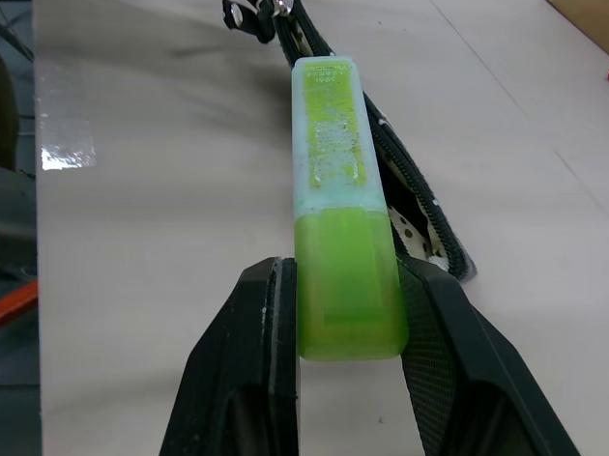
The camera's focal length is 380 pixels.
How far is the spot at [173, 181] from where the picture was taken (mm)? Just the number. 229
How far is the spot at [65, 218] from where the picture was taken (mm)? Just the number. 202
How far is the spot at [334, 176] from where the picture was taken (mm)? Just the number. 104
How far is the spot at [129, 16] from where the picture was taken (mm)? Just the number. 297
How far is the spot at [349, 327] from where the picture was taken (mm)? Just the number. 79
